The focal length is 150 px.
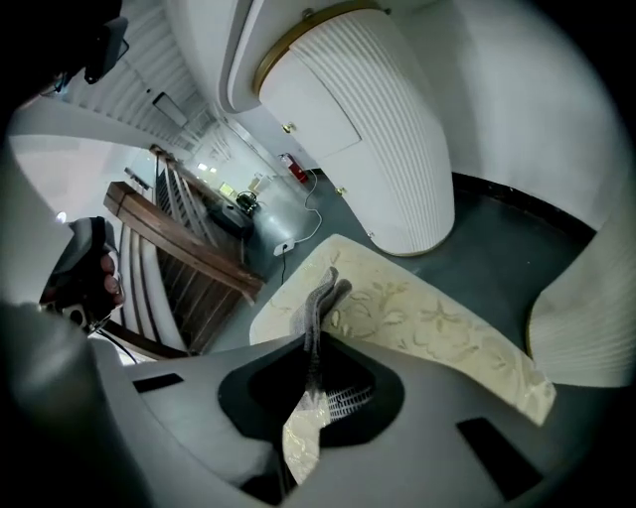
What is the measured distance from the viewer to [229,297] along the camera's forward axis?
1.187m

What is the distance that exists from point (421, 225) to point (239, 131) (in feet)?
11.595

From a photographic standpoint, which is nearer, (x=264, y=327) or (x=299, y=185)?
(x=264, y=327)

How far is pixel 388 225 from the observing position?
449 millimetres

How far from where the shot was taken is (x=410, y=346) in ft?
0.315

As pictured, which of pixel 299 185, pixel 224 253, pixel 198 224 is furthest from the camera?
pixel 299 185

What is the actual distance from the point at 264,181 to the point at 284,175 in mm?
955

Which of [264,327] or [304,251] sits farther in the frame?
[304,251]

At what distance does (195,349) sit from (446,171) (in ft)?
7.741

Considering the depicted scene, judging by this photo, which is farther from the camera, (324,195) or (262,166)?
(262,166)

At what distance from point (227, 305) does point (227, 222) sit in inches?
47.22

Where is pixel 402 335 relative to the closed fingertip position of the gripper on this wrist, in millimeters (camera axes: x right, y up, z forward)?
(77, -12, -2)

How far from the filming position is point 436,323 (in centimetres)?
9.4

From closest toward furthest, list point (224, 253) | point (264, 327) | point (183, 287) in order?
point (264, 327) → point (224, 253) → point (183, 287)

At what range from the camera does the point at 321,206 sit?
1.244 meters

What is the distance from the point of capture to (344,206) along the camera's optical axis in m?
1.044

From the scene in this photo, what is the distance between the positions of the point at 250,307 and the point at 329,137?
3.916ft

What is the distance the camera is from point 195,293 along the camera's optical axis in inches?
53.02

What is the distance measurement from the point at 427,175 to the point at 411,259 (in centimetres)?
34.3

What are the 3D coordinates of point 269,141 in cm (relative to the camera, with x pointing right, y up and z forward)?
(-67.5, 161.2, 173.9)

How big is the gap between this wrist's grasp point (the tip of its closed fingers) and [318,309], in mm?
15

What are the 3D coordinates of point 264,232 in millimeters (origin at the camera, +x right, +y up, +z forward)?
(-648, 287, 1753)

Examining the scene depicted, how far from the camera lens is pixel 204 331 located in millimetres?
1200

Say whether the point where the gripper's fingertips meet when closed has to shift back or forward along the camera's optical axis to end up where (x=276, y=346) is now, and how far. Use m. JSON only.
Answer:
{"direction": "back", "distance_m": 0.029}

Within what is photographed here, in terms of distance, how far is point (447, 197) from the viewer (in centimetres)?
35.9

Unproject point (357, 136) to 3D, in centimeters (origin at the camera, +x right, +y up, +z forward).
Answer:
(7.8, 23.9, 24.6)

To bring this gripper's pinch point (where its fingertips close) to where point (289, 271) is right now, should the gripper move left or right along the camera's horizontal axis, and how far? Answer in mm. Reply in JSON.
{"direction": "left", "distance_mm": 191}
